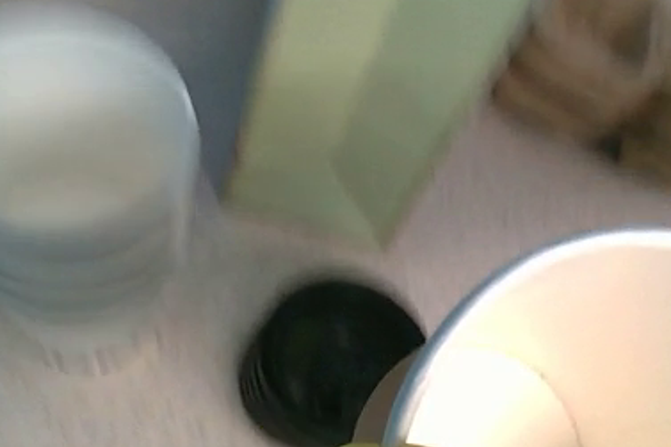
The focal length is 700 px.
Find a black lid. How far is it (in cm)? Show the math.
Location: (335, 335)
Endpoints: (267, 434), (375, 289)
Span in pixels = sqrt((375 - 267)^2 + (434 - 289)^2) = 181 px
True span ≈ 9.1 cm
Depth = focal length * true span / span in pixels = 700 * 9.1 / 181 = 35.2 cm
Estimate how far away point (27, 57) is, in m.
0.239
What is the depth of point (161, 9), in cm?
48.8
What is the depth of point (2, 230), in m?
0.207
